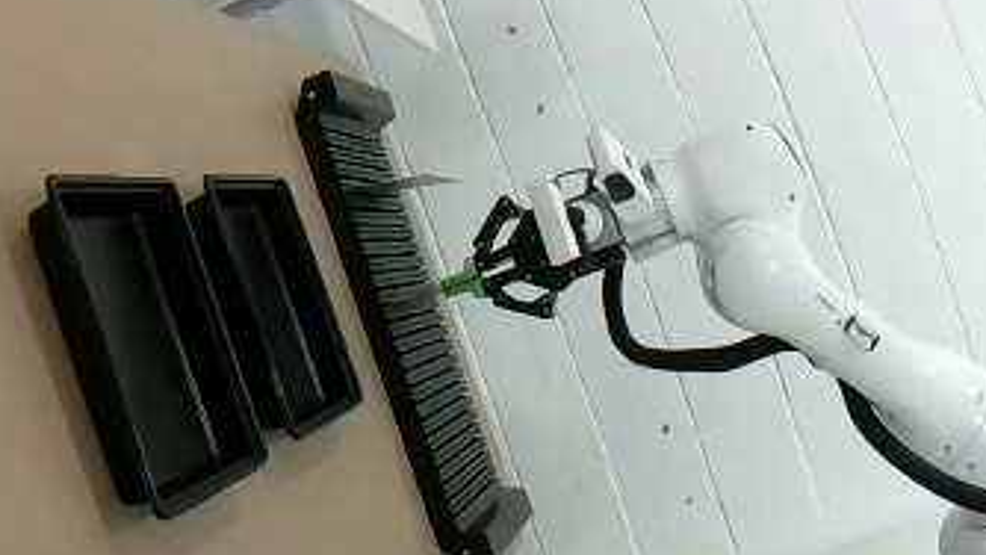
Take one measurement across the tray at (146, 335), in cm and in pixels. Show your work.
Physical size ≈ 18.9 cm
Edge pixels: (94, 179), (202, 501)
Size in the image = √((202 − 94)² + (501 − 179)²) = 340 px
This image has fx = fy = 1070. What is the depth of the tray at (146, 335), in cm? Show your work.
Depth = focal length × physical size ÷ size in the image = 1070 × 18.9 ÷ 340 = 59.5 cm
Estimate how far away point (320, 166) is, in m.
0.976
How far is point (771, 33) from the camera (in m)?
1.954
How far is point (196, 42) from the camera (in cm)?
83.7
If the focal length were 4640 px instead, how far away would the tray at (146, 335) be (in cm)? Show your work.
Depth = focal length × physical size ÷ size in the image = 4640 × 18.9 ÷ 340 = 257.9 cm
